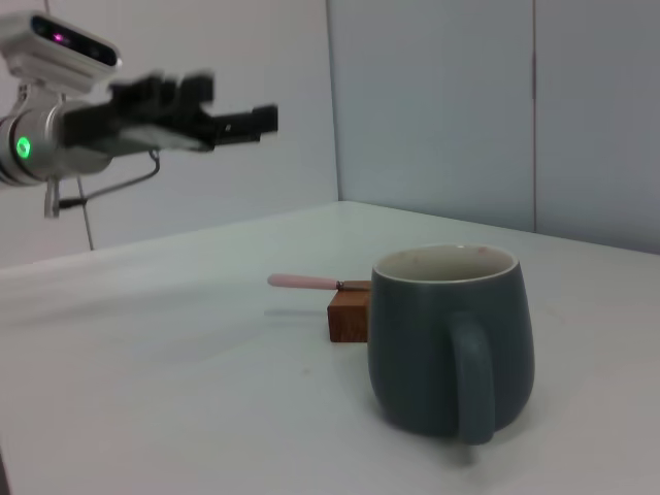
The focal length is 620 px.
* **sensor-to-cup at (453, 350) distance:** 30 cm.
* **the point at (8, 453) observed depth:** 36 cm.
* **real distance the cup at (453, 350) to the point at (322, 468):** 9 cm.
